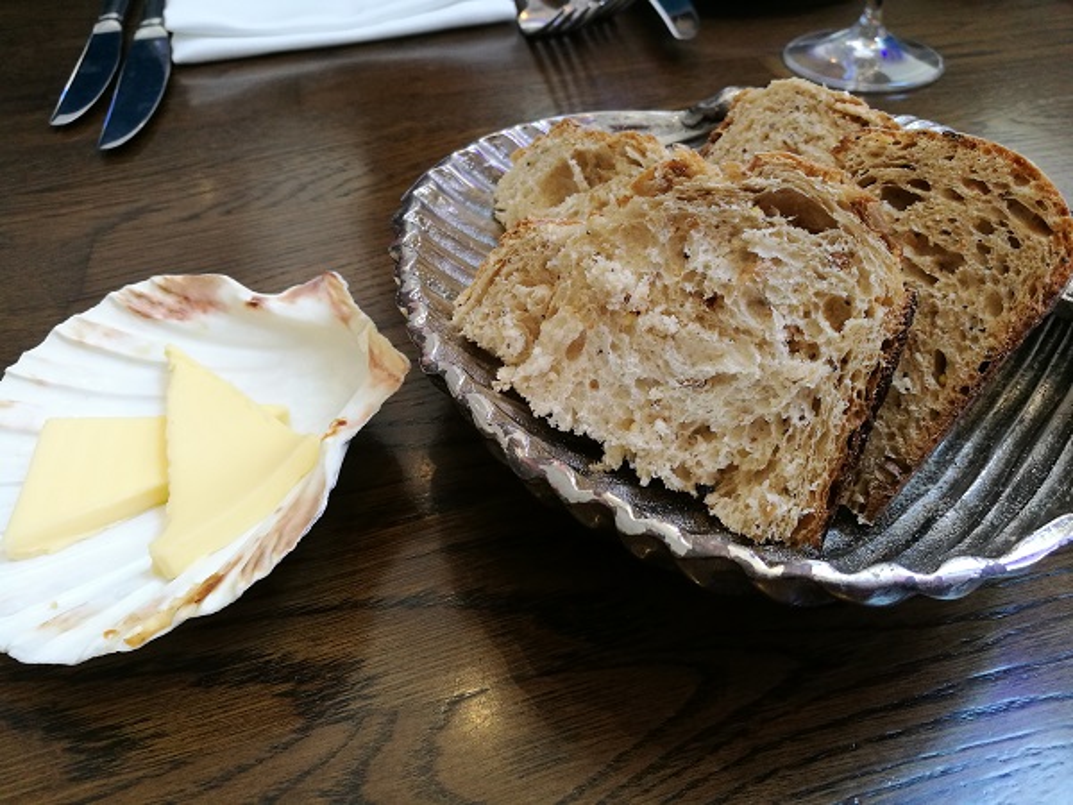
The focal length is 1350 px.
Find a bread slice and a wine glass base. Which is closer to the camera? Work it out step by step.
Bread slice: at (707, 331), depth ~ 31.9 cm
Wine glass base: at (862, 61), depth ~ 58.4 cm
Comparison: 31.9 < 58.4
Closer: bread slice
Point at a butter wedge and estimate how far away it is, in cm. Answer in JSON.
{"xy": [220, 464], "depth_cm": 32.0}
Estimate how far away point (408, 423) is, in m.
0.36
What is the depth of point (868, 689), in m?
0.29
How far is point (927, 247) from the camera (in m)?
0.34
